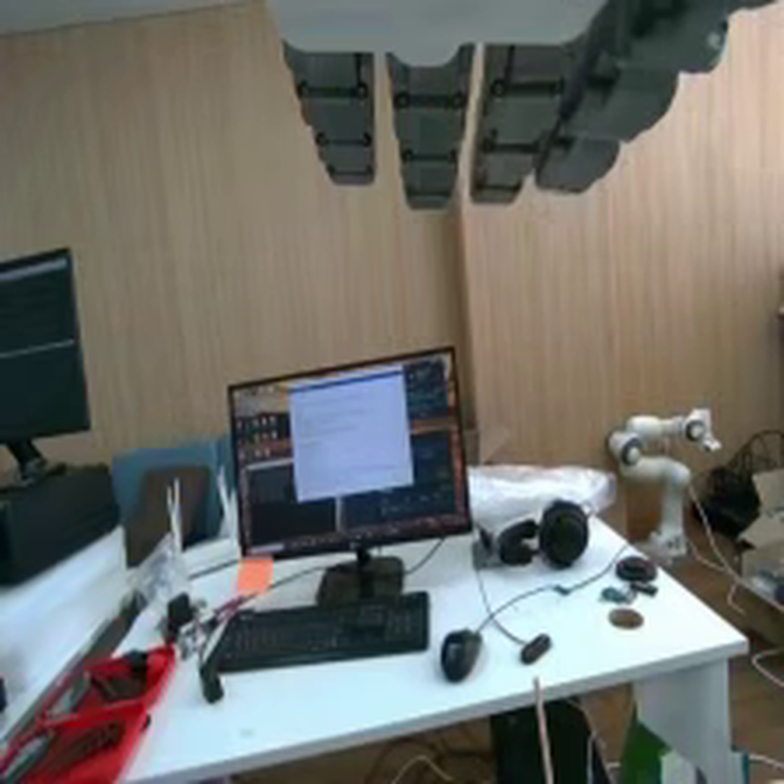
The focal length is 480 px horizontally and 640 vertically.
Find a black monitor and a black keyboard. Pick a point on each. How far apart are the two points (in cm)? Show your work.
Black monitor: at (362, 460), depth ≈ 108.1 cm
Black keyboard: at (400, 624), depth ≈ 92.2 cm
Difference in the image plane ≈ 23.8 cm
Depth difference = 108.1 − 92.2 = 15.9 cm
Distance = √(difference in the image plane² + depth difference²) = √(23.8² + 15.9²) = 28.6 cm
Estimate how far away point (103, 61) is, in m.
2.516
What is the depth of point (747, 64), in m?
2.639
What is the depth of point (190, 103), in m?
2.539
